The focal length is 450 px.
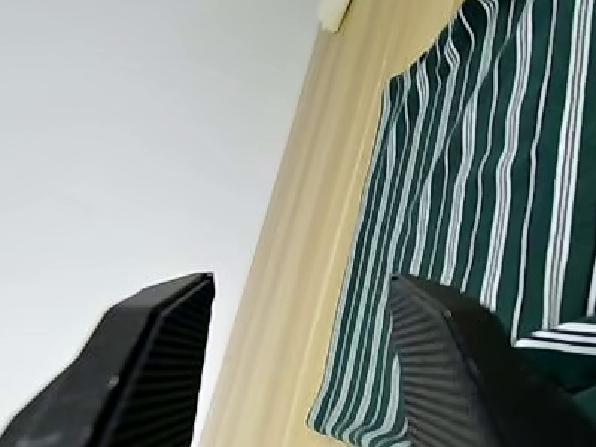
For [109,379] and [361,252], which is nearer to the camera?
[109,379]

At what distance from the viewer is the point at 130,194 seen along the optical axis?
0.674 meters

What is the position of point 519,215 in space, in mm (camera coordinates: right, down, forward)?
(94, -3, 193)

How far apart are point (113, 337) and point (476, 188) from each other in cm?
20.5

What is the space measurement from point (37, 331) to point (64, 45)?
1.388 ft

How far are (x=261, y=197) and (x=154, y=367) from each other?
0.691 m

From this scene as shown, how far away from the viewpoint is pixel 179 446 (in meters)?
0.076

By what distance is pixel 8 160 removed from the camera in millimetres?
622

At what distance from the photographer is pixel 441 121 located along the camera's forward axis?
0.960ft

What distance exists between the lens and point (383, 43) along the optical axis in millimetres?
481

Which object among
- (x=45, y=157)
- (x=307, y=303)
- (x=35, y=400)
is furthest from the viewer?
(x=45, y=157)

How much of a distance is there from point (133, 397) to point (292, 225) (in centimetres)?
52.2

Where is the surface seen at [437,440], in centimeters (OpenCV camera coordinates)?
(2.2, 3.4, 7.1)

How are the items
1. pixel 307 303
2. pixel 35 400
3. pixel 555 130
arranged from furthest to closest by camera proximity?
pixel 307 303 → pixel 555 130 → pixel 35 400

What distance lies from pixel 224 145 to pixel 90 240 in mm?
256

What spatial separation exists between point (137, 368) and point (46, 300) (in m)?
0.628

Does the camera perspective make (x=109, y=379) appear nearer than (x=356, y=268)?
Yes

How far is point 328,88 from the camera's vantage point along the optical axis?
636mm

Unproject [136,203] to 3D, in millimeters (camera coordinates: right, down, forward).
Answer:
(-243, -30, 675)

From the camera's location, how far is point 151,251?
67.2 cm

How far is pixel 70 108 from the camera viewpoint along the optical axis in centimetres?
66.7

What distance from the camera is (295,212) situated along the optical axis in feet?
1.948
